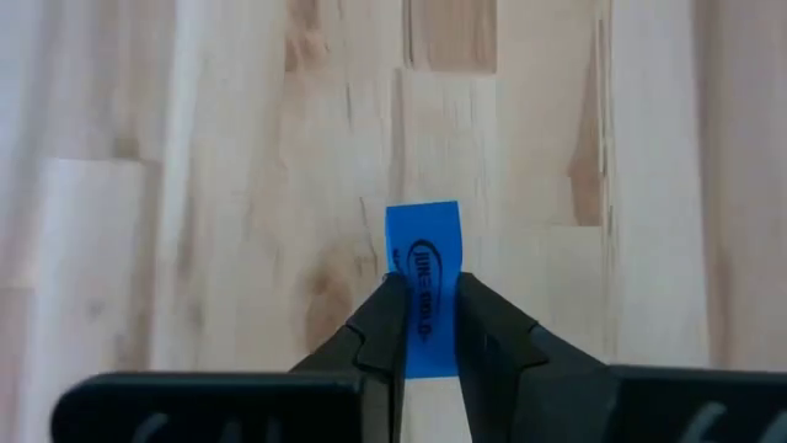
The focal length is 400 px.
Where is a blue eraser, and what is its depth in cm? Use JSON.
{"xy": [422, 225], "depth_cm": 10.0}
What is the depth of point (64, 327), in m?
0.147
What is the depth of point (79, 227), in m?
0.151
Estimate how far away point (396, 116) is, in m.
0.161
